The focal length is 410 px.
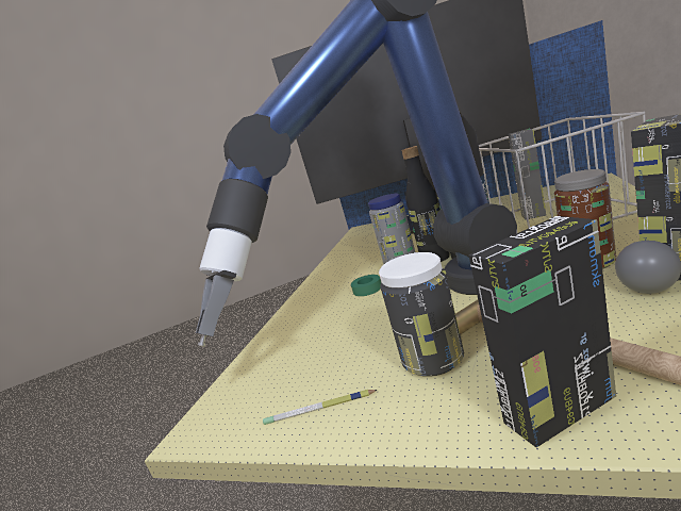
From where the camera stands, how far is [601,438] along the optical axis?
1.114 ft

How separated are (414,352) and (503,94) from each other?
0.831m

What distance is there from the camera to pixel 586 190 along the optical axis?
0.569 meters

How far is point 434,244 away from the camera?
2.644 feet

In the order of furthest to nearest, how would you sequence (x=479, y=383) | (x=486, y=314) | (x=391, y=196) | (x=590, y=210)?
(x=391, y=196), (x=590, y=210), (x=479, y=383), (x=486, y=314)

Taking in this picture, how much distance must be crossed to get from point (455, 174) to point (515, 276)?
322mm

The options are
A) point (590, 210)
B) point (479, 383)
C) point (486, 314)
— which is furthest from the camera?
point (590, 210)

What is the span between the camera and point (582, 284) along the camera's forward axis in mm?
333

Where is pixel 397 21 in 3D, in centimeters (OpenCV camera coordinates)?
(7.5, -30.6, 53.1)

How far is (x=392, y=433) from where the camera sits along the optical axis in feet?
1.353

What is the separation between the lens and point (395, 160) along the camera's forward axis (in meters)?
1.084

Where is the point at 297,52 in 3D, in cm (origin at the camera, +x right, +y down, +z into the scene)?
(-10.8, -50.6, 101.3)

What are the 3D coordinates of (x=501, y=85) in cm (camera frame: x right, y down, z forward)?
(40.6, -42.8, 102.3)

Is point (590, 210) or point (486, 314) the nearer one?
point (486, 314)

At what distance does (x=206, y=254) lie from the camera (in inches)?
21.76

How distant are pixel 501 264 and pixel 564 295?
0.072 metres

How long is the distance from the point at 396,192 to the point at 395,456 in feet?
3.120

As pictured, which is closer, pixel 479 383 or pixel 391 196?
pixel 479 383

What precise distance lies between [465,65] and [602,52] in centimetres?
32.3

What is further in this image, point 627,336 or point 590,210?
point 590,210

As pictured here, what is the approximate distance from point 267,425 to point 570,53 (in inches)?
42.73

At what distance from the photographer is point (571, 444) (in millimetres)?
342

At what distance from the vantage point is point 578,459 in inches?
12.89
